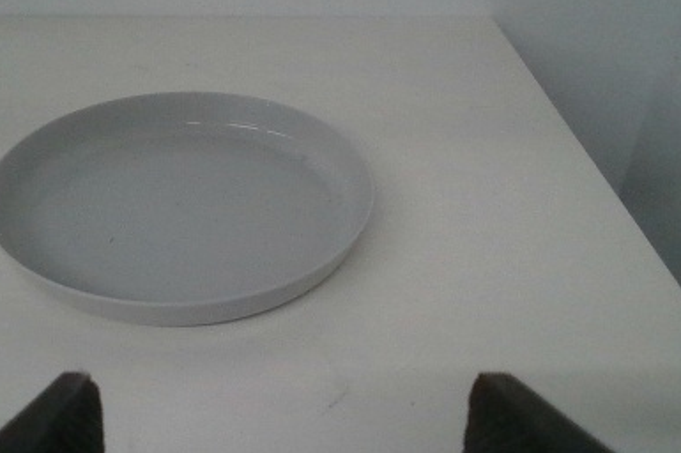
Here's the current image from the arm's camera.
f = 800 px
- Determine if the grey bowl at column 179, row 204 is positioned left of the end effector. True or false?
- True
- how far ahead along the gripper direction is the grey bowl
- 28.5 cm
